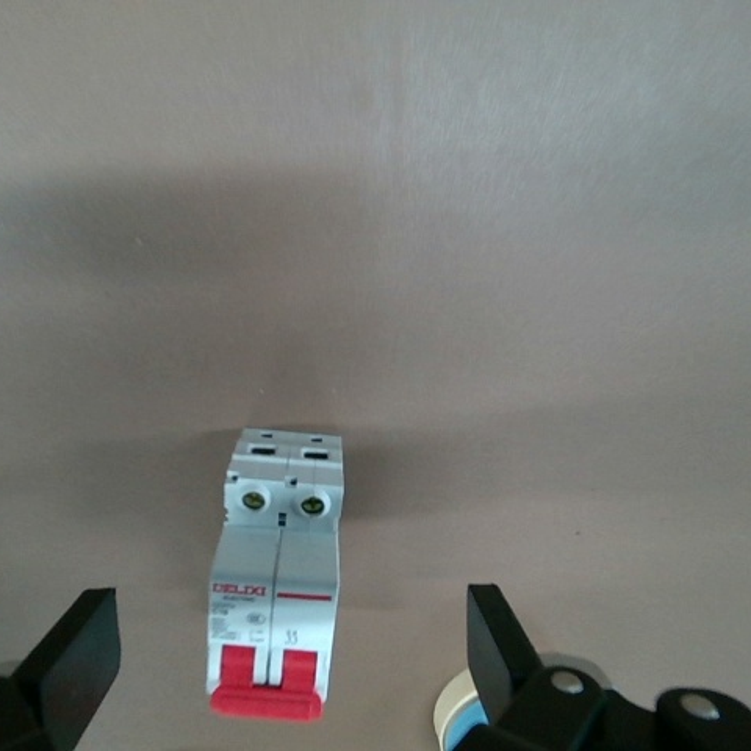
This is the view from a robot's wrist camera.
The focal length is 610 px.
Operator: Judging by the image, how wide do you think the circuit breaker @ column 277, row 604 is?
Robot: 1.5 inches
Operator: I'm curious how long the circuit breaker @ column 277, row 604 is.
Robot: 3.6 inches
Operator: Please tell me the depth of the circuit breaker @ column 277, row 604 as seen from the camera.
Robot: 6.9 inches
